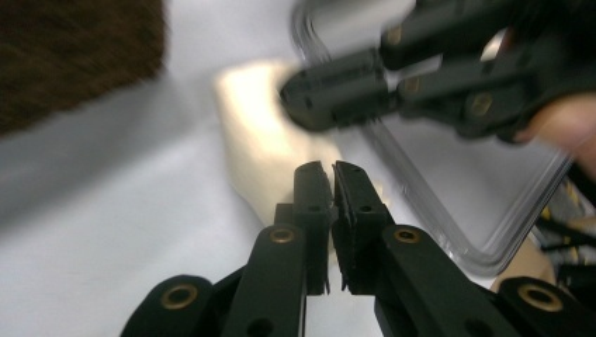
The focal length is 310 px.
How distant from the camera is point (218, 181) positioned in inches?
5.41

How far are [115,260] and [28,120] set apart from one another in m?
0.06

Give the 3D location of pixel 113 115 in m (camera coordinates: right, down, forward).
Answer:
(-0.078, -0.022, 0.128)

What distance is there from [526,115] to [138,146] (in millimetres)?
144

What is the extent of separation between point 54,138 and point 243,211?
8.0 cm

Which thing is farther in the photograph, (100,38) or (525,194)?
(525,194)

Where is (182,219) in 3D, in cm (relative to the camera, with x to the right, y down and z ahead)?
(-4.9, 2.1, 12.7)

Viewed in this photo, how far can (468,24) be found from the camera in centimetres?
11.0

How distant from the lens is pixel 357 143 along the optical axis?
0.564 ft

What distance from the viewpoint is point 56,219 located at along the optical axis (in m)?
0.11

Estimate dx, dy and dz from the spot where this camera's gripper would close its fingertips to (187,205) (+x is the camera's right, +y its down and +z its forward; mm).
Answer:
(-57, 8, 16)

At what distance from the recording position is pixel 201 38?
6.05 inches

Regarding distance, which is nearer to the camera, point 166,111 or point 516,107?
point 516,107

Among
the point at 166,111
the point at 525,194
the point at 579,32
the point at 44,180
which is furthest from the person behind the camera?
the point at 525,194

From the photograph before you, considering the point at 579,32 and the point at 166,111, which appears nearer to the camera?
the point at 579,32

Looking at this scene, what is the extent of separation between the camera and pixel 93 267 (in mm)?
111

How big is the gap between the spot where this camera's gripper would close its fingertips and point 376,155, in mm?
71

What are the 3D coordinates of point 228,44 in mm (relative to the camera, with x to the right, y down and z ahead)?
(-37, -65, 159)

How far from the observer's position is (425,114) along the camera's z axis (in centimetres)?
10.8

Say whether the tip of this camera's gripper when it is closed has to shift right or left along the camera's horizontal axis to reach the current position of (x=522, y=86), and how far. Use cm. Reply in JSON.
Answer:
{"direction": "right", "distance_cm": 6.1}

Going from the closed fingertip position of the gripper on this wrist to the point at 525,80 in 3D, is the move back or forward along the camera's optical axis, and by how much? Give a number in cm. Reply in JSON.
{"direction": "back", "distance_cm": 1.8}

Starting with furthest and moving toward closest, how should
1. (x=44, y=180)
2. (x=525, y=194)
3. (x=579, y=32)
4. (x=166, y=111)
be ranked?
(x=525, y=194) > (x=166, y=111) > (x=44, y=180) > (x=579, y=32)

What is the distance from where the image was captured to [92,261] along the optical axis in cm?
11.2

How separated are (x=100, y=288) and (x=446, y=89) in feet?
0.46

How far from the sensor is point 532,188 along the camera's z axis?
217mm

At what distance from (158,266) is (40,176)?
0.06 meters

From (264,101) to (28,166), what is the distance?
3.62 inches
